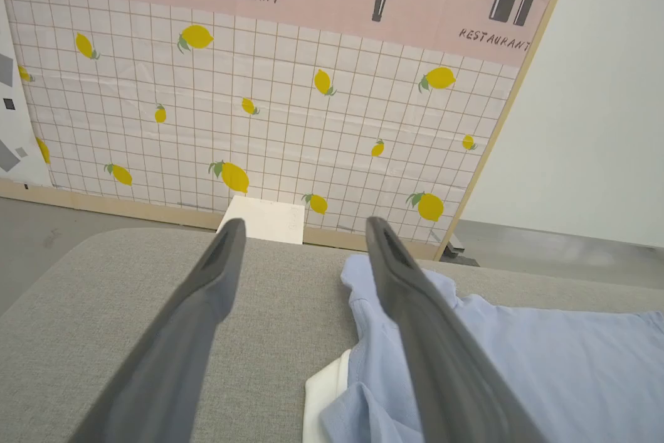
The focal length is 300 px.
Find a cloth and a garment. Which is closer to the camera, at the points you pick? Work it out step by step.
Cloth: at (327, 384), depth ≈ 25.1 cm
Garment: at (597, 368), depth ≈ 29.7 cm
Depths: 25.1 < 29.7
Closer: cloth
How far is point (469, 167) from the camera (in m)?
0.852
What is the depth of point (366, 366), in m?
0.267
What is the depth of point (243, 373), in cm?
25.2
